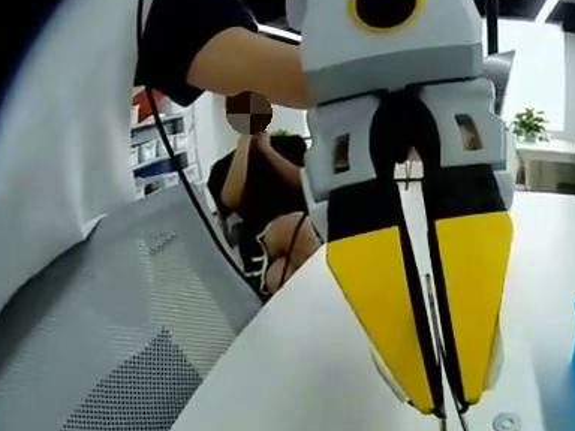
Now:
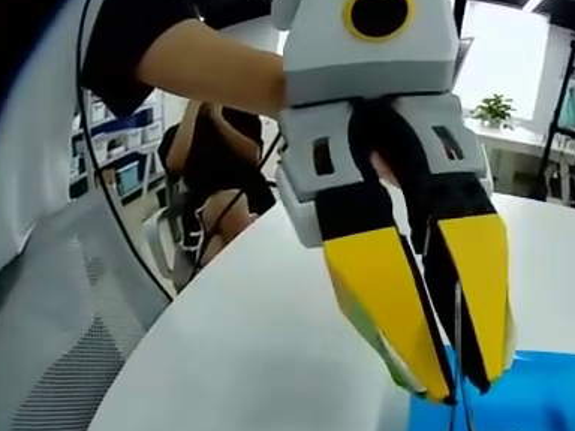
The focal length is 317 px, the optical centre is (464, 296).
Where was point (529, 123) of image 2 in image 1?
[561, 133]
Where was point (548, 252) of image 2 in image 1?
out of view
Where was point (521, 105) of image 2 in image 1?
[552, 117]
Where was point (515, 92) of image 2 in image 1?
[544, 105]
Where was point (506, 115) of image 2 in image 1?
[540, 128]
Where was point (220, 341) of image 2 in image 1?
[339, 330]
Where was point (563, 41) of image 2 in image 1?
out of view
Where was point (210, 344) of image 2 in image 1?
[327, 334]
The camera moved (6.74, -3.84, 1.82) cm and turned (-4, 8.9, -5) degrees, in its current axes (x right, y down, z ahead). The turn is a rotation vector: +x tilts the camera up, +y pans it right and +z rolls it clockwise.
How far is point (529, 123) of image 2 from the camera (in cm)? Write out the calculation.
In image 1: (561, 133)
Lens distortion: too large to triangulate
Estimated depth ~ 368.0 cm
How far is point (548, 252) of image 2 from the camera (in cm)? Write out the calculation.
In image 1: out of view, so can't triangulate
Estimated depth ~ 45.3 cm
